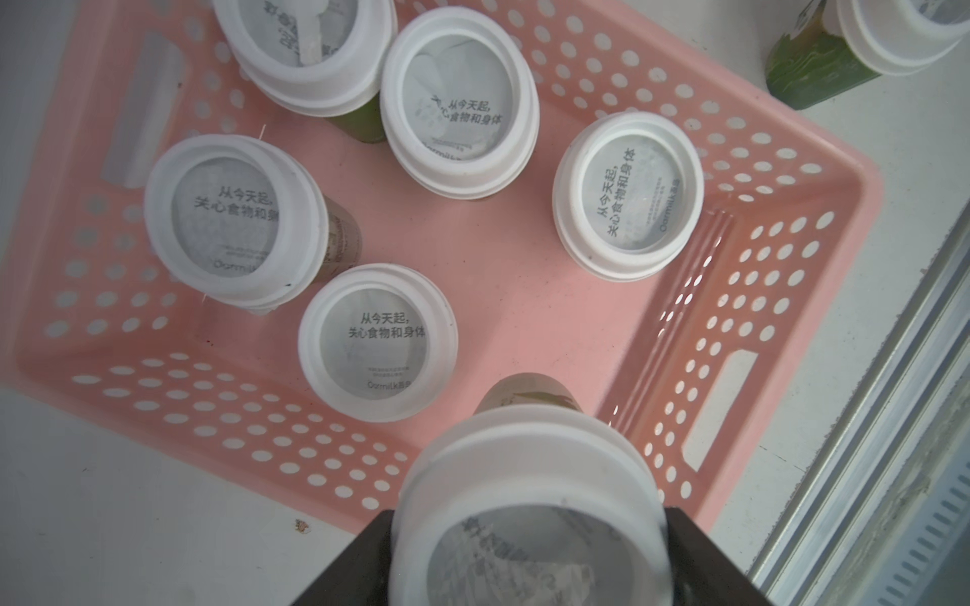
Q: If you crop this photo from the top edge downward, is the white printed lid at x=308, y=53 the last of the two to be cut away, compared with the white-lidded yogurt cup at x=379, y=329?
A: no
Q: Hooking the white printed lid and towing it leftward across the picture would take it which way, away from the centre or toward the centre?
A: away from the centre
Q: Would lifting the white printed lid straight up in the picture leave it on the right side of the image?
A: no
